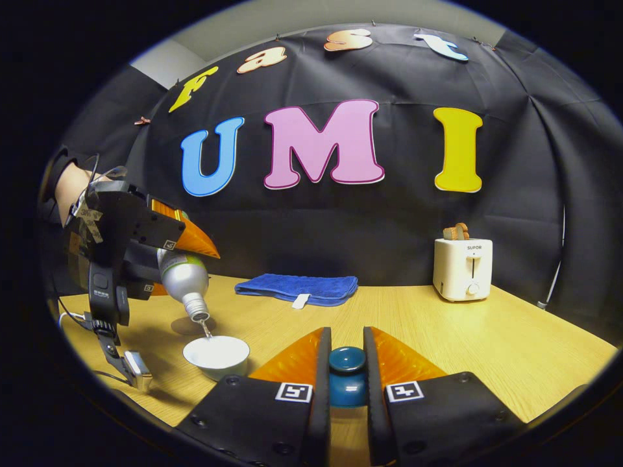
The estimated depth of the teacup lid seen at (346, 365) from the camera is 3.6 in.
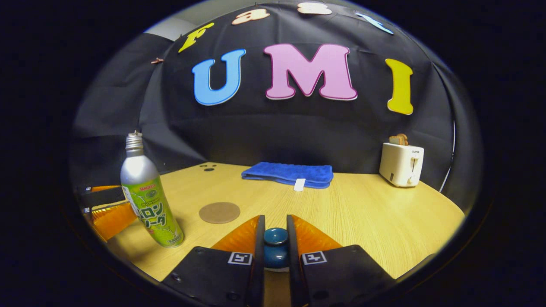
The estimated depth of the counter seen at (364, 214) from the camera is 9.7 in.
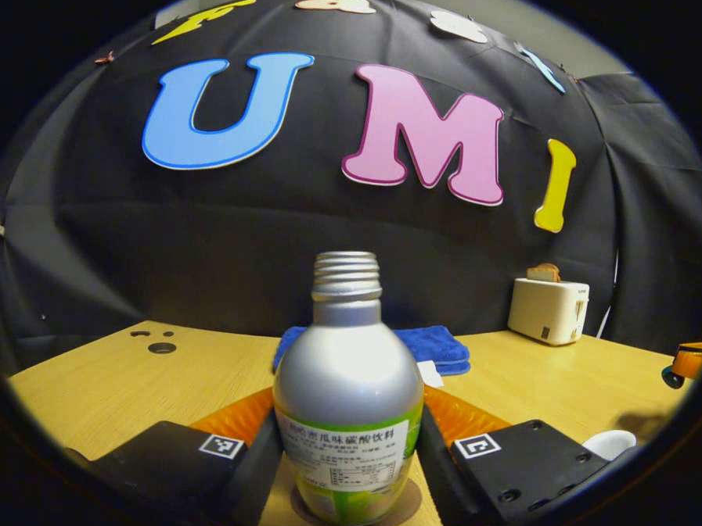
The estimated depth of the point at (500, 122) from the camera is 14.8 in.
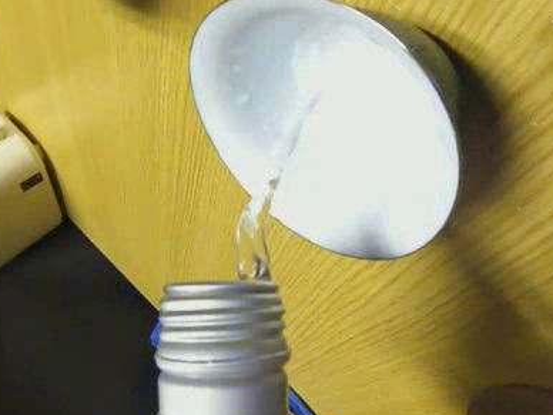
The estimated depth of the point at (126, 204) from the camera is 15.8 in.
